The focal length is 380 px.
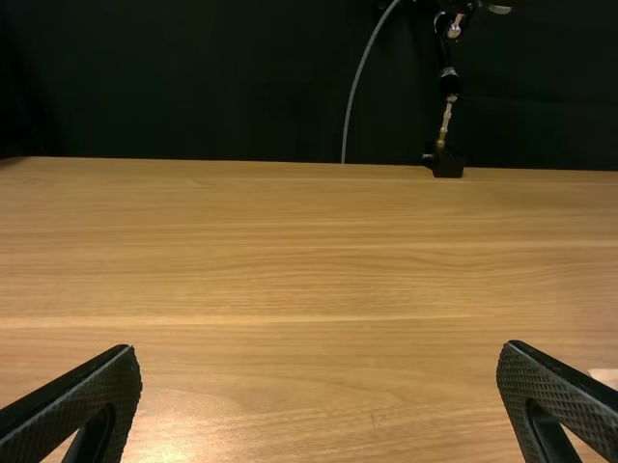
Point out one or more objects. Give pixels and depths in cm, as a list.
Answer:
- table (320, 289): 34.3 cm

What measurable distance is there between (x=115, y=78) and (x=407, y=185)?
1.679 feet

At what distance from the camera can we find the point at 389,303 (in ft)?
1.092

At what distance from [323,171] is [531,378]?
526 mm

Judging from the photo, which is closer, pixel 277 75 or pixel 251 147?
pixel 277 75

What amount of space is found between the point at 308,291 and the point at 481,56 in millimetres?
566

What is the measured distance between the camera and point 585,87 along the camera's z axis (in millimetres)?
692

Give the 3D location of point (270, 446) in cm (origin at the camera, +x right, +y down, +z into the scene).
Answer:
(-2.4, 12.7, 21.9)

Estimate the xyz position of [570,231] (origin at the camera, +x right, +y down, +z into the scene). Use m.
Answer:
(0.322, 0.002, 0.466)

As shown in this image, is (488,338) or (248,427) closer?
(248,427)

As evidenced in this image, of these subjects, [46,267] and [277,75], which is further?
[277,75]

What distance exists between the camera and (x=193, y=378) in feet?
0.836

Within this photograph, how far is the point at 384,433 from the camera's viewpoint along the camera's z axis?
230mm

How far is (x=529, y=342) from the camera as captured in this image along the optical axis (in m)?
0.301

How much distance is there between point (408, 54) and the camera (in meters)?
0.635

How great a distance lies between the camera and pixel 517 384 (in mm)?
74

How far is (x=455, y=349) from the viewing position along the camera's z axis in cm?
29.1

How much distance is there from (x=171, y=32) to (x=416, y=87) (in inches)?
16.49
